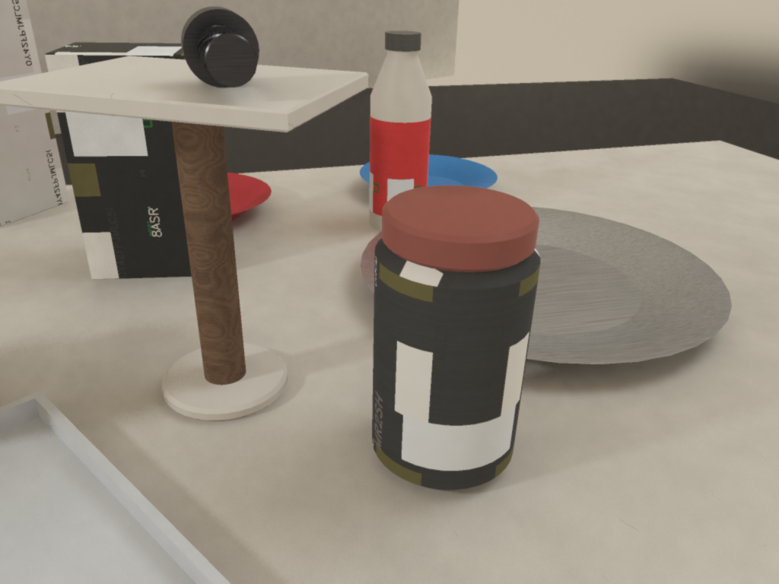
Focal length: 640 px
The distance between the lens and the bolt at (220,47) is 24 centimetres.
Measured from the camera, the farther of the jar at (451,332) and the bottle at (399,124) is the bottle.
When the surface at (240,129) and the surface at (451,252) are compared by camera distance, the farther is the surface at (240,129).
